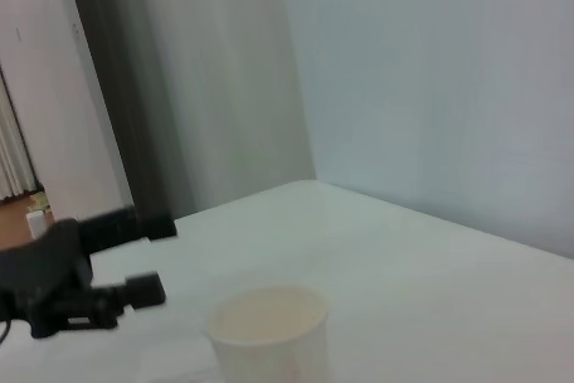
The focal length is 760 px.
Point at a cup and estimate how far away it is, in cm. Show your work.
Location: (273, 373)
Opposite edges: (223, 376), (328, 371)
Size in the image = √((328 − 223)² + (376 − 371)²) = 105 px
Actual size ≈ 5.8 cm
Depth = focal length × actual size / size in the image = 760 × 5.8 / 105 = 42.0 cm
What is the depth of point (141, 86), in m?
1.690
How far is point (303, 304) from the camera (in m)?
0.433
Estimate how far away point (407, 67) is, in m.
0.687
